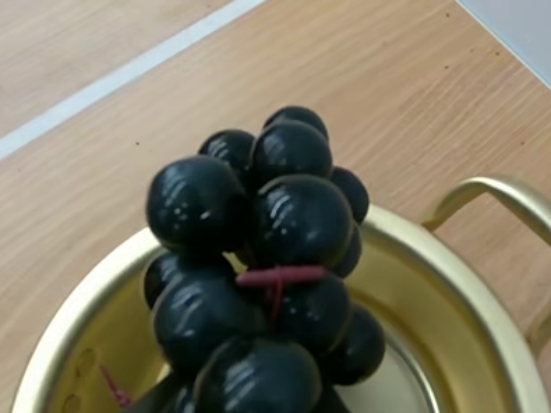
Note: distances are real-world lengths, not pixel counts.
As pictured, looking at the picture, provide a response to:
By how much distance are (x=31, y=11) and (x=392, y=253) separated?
28.2cm

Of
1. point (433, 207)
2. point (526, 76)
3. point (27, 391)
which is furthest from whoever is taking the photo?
point (526, 76)

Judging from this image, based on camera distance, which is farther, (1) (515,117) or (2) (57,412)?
(1) (515,117)

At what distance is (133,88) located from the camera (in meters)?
0.308

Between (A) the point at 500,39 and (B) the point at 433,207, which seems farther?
(A) the point at 500,39

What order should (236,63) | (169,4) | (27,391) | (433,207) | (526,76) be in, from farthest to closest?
1. (169,4)
2. (236,63)
3. (526,76)
4. (433,207)
5. (27,391)

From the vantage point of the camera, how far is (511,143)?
0.261m

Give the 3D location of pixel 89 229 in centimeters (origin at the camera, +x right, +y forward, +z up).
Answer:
(-9.2, 27.5, -1.2)

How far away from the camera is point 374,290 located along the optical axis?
196 mm

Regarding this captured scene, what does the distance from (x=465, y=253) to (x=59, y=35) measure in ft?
0.858

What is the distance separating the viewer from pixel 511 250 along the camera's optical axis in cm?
24.0

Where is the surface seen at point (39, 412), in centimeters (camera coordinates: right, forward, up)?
(-7.4, 17.2, -6.5)

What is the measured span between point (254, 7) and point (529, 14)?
0.151 m

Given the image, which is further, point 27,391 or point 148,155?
point 148,155

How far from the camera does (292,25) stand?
1.020 ft

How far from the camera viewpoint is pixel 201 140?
0.944 feet

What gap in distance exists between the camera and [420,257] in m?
0.169

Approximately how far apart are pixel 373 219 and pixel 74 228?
16.7 centimetres

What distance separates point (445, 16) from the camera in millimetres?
298

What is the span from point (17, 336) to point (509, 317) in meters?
0.218

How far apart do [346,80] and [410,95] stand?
0.035 metres

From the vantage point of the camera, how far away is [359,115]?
28.1cm

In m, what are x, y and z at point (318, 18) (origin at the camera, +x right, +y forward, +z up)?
(0.025, 0.310, 0.106)
